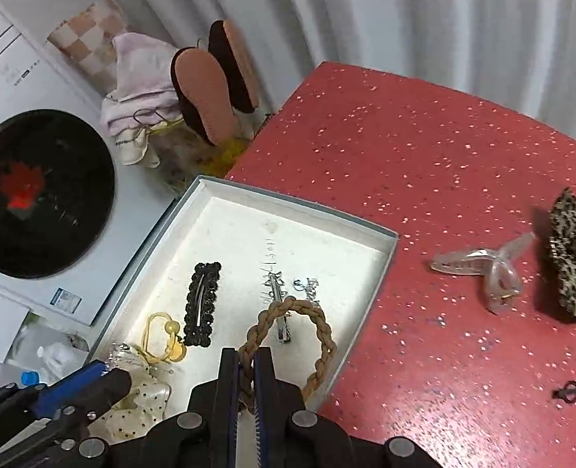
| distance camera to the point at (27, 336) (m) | 0.736 |
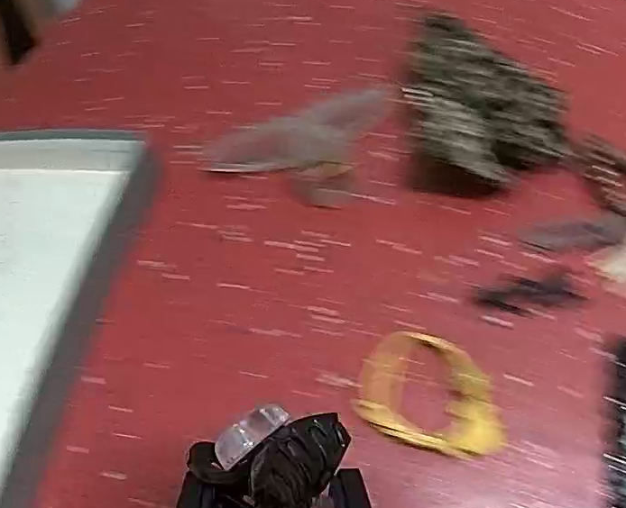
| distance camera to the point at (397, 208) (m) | 0.284 |
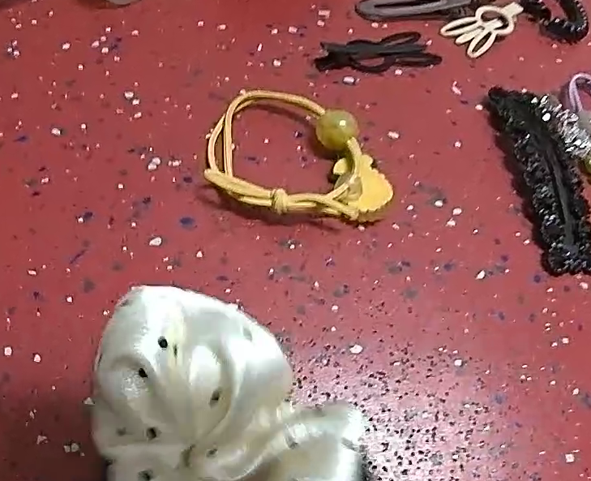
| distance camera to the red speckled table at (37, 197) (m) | 0.134 |
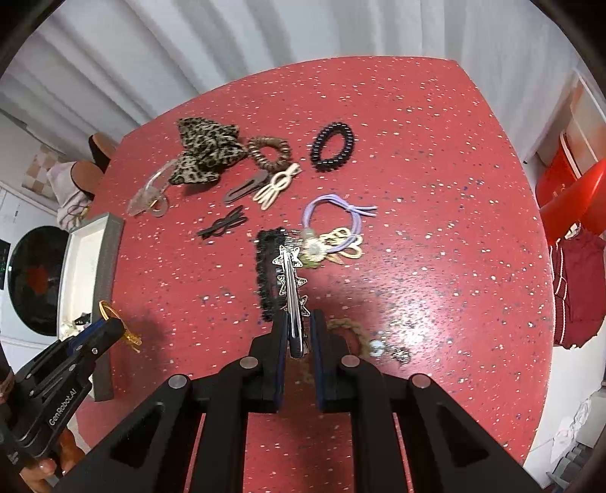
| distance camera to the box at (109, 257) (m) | 0.264 |
